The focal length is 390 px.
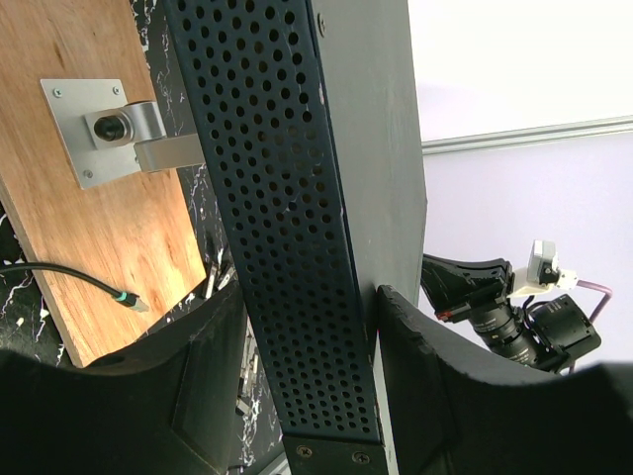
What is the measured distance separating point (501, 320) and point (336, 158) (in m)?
0.459

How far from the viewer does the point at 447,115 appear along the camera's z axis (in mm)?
958

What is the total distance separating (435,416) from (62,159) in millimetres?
394

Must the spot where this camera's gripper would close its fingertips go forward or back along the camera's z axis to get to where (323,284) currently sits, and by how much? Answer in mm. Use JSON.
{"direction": "back", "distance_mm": 26}

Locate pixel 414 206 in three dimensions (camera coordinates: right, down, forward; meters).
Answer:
(0.085, -0.030, 0.337)

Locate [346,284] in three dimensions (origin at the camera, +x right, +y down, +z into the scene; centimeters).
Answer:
(0.9, 1.4, 12.1)

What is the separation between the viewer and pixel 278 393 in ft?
0.492

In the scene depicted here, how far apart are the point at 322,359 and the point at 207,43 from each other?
4.14 inches

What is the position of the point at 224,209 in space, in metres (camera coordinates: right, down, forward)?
(-0.029, -0.010, 0.121)

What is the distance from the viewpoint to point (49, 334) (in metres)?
0.341

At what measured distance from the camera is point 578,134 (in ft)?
2.930

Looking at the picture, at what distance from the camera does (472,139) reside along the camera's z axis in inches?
38.18

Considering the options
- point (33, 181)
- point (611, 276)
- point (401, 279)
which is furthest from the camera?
point (611, 276)

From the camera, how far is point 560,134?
0.904 meters

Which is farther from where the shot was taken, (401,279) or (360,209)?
(401,279)

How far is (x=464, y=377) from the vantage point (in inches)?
2.37

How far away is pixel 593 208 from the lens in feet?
2.949

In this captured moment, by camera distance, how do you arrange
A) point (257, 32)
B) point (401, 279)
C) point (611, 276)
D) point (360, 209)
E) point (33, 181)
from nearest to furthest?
point (257, 32) < point (360, 209) < point (401, 279) < point (33, 181) < point (611, 276)

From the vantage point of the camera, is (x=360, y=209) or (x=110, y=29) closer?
(x=360, y=209)

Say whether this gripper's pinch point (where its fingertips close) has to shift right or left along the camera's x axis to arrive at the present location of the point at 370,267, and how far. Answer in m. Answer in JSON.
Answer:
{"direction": "right", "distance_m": 0.021}

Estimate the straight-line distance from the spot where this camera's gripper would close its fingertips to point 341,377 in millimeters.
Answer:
33

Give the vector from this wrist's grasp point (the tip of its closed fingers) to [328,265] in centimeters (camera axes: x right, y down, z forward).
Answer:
(0.5, -1.2, -3.0)

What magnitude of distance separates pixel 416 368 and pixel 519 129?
1022 mm

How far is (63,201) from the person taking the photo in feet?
1.142

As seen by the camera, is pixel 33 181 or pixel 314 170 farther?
pixel 33 181

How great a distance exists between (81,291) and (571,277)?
0.515 metres

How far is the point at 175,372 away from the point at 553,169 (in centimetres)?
106.2
